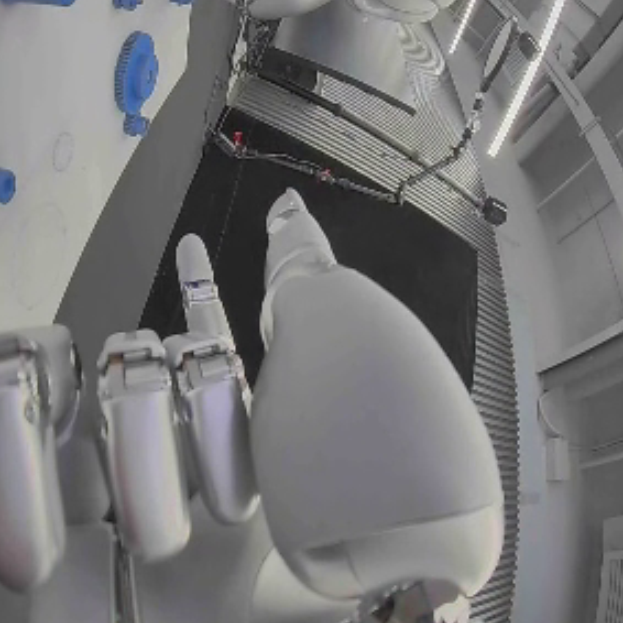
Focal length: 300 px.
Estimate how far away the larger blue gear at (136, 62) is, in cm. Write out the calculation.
Real span ≈ 6.0 cm
Endpoints: (136, 31), (136, 113)
Apparent span = 113 − 31 = 82 px
Depth = focal length × real span / apparent span = 300 × 6.0 / 82 = 22.0 cm
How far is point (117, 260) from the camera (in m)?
0.346
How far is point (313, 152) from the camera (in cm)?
109.9
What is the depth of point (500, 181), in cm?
214.7
